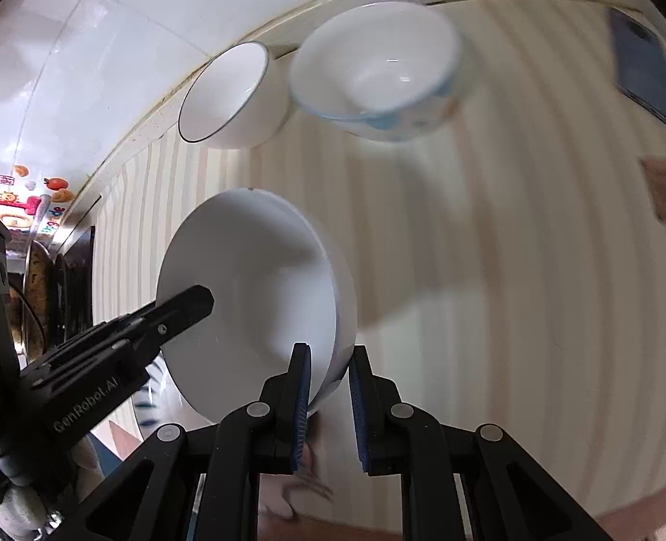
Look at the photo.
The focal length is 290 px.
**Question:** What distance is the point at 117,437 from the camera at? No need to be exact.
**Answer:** 15 inches

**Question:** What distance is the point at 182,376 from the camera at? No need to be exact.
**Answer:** 5 inches

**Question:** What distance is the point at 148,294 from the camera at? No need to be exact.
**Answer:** 13 inches

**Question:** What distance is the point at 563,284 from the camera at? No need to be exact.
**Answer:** 6 inches

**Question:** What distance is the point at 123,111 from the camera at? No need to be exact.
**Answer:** 11 inches

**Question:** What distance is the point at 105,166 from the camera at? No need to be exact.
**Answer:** 15 inches

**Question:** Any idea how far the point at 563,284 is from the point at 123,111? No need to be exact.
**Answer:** 20 inches

